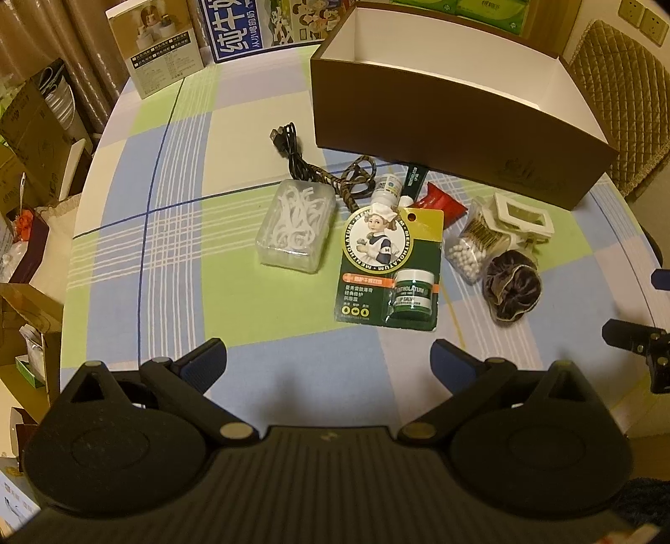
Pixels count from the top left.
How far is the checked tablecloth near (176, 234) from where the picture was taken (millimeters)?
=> 317mm, roughly.
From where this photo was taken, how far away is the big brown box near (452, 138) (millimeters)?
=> That's 279mm.
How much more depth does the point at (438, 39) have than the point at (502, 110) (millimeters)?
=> My estimate is 145mm.
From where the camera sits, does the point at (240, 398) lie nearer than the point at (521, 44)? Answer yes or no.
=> Yes
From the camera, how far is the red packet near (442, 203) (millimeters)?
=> About 280mm from the camera.
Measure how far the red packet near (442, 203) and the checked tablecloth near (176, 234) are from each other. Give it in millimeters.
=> The distance is about 281mm.
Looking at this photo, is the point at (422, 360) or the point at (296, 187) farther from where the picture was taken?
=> The point at (296, 187) is the more distant one.
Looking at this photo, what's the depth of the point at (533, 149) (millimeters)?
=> Roughly 246mm.
